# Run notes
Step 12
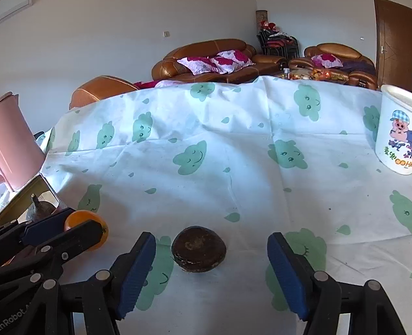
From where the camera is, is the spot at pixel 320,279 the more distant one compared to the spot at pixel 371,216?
No.

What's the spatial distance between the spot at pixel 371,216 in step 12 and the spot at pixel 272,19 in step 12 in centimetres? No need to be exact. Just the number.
476

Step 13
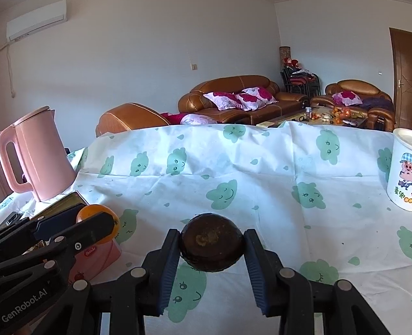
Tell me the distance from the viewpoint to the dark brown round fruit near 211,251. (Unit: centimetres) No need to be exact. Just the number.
10

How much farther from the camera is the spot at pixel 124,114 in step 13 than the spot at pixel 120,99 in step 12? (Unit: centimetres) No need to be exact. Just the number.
97

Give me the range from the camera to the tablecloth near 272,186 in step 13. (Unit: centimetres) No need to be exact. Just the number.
27

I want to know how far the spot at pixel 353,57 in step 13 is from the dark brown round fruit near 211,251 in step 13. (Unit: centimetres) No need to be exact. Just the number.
444

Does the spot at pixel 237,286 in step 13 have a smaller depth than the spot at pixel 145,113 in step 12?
Yes.

